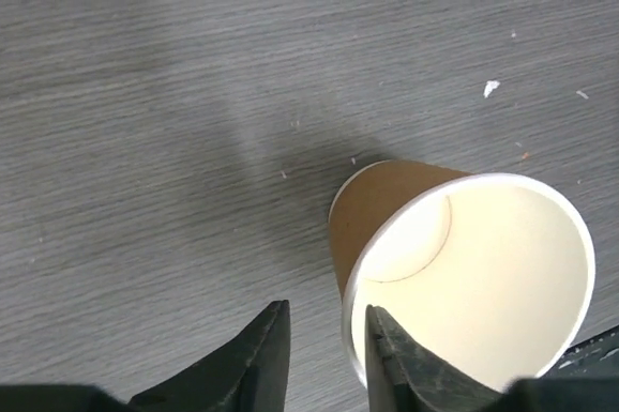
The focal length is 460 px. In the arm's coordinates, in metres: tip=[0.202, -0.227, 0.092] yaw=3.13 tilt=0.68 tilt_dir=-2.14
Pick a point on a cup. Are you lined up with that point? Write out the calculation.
Cup: pixel (464, 250)
Where the gripper would land if lowered straight down: (262, 251)
Gap right in the picture ~ 0.088 m
Gap up in the picture ~ 0.000 m
Picture right, in the arm's axes = (cos(yaw), sin(yaw)) = (cos(3.13), sin(3.13)) = (-1.000, 0.012)
Picture up, in the arm's axes = (-sin(yaw), cos(yaw)) = (-0.012, -1.000)
Move = gap right * picture right + gap up * picture up = 0.088 * (-1.000, 0.012) + 0.000 * (-0.012, -1.000) = (-0.088, 0.001) m
Target = tip + move = (0.202, -0.227) + (-0.088, 0.001) = (0.114, -0.226) m
Length of the move = sqrt((-0.088)**2 + 0.001**2) = 0.088 m
Lined up (within 0.02 m)? 0.088 >= 0.02, so no
